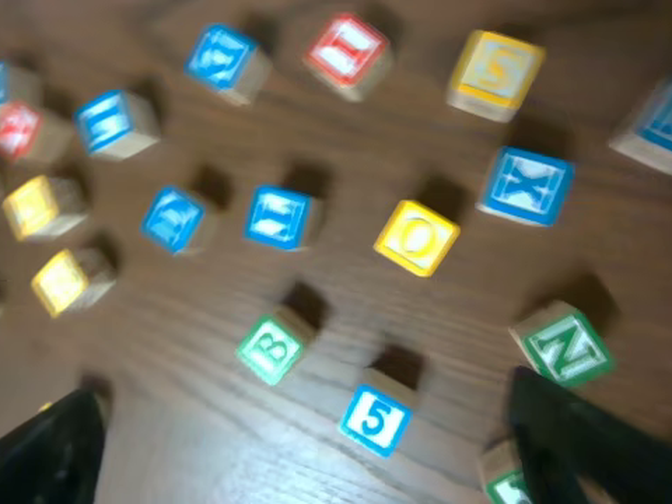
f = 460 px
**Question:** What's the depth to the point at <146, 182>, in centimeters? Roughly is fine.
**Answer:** ~30 cm.

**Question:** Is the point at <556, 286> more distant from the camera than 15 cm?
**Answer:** Yes.

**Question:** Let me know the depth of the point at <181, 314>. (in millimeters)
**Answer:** ~294 mm.

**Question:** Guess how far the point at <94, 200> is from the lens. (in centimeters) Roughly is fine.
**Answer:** ~30 cm.

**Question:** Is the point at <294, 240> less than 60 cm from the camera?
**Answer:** Yes.

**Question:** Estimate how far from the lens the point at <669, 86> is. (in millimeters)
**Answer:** ~210 mm.

